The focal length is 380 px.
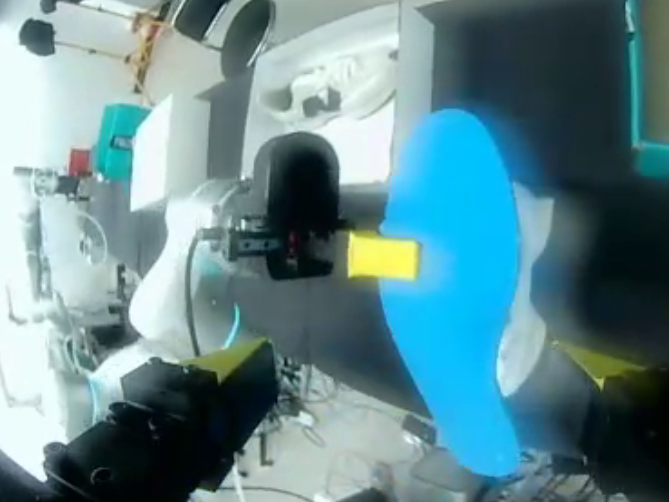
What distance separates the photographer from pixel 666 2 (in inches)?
10.72

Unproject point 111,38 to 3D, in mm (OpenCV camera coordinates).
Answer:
(-2802, -2304, 3468)

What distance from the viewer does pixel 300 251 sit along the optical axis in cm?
26.4

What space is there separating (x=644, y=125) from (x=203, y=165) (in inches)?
42.65

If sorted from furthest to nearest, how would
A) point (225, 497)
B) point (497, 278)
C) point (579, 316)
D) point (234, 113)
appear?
point (225, 497) > point (234, 113) > point (579, 316) > point (497, 278)

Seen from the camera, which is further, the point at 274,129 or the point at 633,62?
the point at 274,129

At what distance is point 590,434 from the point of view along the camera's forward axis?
69 millimetres

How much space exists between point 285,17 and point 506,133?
2135 mm

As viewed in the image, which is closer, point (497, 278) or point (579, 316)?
point (497, 278)

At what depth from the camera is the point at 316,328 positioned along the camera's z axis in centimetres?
75.9

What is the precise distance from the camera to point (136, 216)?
163.8cm

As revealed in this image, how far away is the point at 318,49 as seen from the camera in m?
0.63

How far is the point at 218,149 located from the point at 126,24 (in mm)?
4144

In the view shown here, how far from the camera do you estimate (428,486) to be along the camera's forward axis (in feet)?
3.60

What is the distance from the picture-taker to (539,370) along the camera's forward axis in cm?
45.5

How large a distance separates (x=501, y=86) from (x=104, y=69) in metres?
4.59

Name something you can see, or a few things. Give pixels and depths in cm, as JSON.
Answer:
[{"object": "insole", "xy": [455, 276], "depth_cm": 19.5}]

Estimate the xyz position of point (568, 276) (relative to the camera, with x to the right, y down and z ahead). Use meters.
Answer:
(0.295, 0.040, 0.424)
